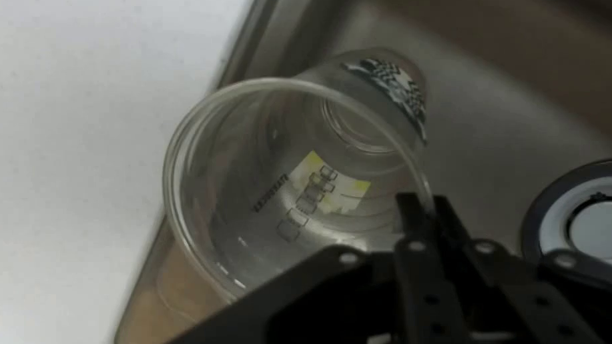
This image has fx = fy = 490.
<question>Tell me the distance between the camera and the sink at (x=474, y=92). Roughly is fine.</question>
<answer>48 centimeters.</answer>
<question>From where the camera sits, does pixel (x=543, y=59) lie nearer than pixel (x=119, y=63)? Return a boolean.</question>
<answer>False</answer>
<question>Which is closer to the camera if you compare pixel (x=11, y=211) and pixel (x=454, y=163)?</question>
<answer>Pixel (x=11, y=211).</answer>
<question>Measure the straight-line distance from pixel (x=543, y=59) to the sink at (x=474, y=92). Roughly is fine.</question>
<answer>7 centimeters.</answer>
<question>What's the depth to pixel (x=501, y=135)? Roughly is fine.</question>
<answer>49 centimeters.</answer>
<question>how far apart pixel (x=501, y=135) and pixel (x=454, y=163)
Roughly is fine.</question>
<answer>6 centimeters.</answer>
